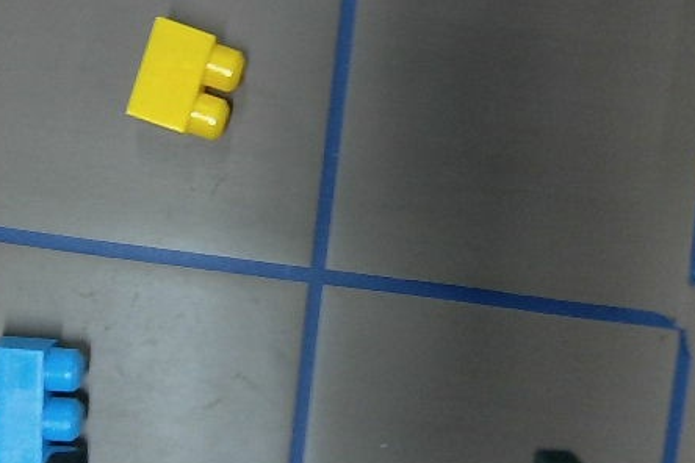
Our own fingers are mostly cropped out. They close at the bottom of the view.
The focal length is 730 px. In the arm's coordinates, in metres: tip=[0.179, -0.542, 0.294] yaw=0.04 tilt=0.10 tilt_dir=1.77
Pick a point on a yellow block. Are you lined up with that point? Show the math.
Yellow block: pixel (183, 64)
Where the gripper would land: (290, 280)
Offset right in the picture ≈ -0.062 m
Offset up in the picture ≈ 0.137 m
Picture right, in the arm's axes = (cos(yaw), sin(yaw)) = (cos(0.04), sin(0.04)) = (0.999, 0.040)
Picture up, in the arm's axes = (-sin(yaw), cos(yaw)) = (-0.040, 0.999)
Move = offset right · picture right + offset up · picture up = -0.062 · (0.999, 0.040) + 0.137 · (-0.040, 0.999) = (-0.067, 0.134) m
New position = tip + move = (0.179, -0.542) + (-0.067, 0.134) = (0.112, -0.408) m
Length of the move = √((-0.067)² + 0.134²) = 0.150 m
Lined up (within 0.02 m)? 0.150 ≥ 0.02, so no
